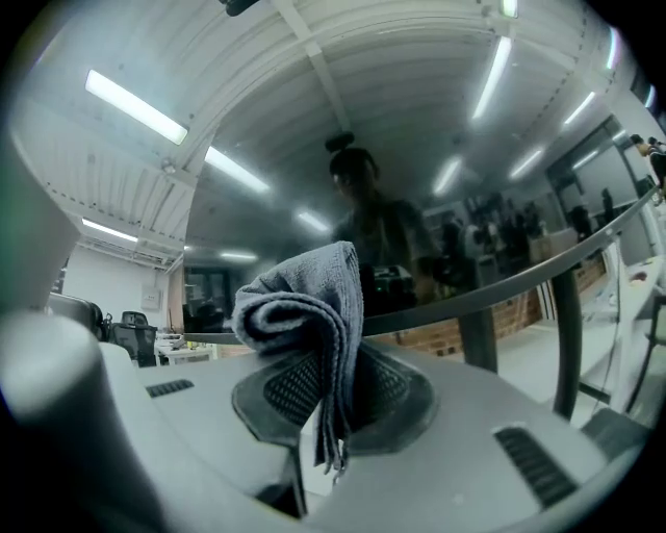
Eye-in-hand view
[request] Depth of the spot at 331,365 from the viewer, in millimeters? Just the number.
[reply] 79
